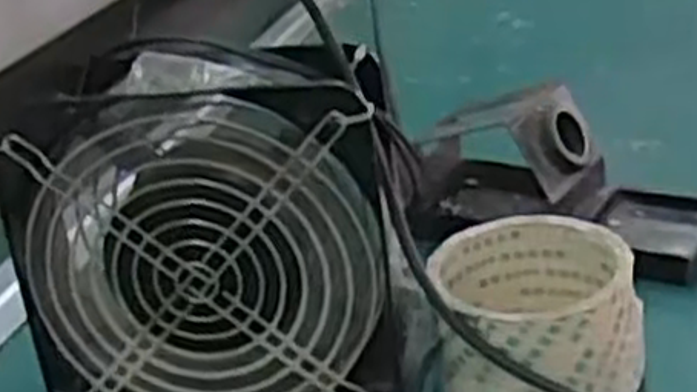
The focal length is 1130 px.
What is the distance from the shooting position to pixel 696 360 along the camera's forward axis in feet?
1.624

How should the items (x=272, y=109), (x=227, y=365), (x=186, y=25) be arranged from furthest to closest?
(x=186, y=25), (x=227, y=365), (x=272, y=109)

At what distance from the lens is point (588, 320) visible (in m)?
0.432

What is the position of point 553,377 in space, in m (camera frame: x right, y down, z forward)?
(0.079, 0.069, 0.435)

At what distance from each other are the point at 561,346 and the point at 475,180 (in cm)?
24.8

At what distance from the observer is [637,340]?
458 mm

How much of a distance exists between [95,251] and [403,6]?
645 mm

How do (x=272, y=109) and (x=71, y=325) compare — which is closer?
(x=272, y=109)

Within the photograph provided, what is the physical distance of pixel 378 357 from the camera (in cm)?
46.0

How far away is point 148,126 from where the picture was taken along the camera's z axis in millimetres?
422

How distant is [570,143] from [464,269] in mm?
121

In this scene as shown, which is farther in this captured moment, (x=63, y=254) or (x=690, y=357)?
(x=690, y=357)

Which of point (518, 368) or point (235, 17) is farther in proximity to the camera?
point (235, 17)

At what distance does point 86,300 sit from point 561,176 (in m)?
0.251

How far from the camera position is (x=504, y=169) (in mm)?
656

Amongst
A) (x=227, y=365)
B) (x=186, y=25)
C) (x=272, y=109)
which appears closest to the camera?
(x=272, y=109)

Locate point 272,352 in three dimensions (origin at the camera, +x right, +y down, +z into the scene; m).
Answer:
(-0.030, 0.062, 0.453)

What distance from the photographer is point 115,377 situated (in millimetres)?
472

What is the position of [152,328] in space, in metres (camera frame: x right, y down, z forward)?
(-0.078, 0.053, 0.458)

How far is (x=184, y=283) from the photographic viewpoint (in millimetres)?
446

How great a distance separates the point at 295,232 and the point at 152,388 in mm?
96

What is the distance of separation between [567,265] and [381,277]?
9.8cm

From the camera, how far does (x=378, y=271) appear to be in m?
0.447
